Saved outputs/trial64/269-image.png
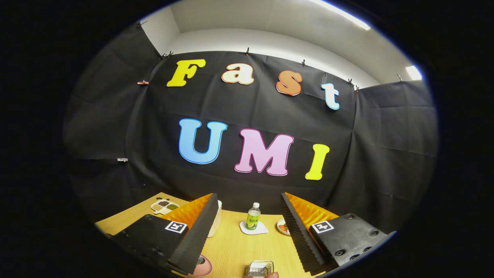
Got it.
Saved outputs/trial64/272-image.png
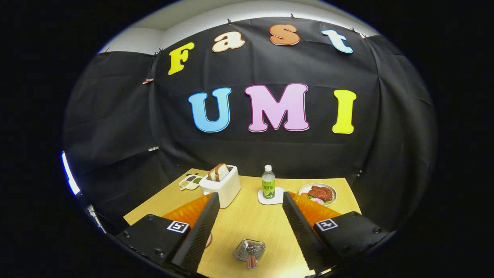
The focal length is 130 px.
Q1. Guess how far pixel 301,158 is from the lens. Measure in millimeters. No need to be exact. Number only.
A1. 753

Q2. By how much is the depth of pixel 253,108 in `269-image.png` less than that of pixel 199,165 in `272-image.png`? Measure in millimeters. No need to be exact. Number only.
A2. 197

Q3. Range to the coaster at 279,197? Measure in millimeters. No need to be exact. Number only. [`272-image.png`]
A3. 557

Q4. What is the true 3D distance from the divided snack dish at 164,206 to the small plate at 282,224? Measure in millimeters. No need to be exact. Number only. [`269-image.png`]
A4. 713

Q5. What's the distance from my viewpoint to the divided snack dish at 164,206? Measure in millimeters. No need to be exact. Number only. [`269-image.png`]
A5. 571

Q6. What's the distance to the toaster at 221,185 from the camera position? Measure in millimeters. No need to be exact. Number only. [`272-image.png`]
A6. 509

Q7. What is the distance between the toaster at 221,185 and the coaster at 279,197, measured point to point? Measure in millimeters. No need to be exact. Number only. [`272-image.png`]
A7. 286

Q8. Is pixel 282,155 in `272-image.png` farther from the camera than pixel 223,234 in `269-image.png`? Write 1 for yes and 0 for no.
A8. 1

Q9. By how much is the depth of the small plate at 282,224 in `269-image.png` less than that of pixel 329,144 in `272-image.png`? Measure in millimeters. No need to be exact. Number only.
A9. 119

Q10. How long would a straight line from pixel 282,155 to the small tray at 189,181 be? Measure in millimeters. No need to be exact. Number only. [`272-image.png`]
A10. 648

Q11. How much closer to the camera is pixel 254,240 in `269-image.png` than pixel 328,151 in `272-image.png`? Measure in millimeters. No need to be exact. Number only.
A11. 264

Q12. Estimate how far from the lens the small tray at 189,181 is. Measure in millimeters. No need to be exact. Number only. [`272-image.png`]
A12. 785

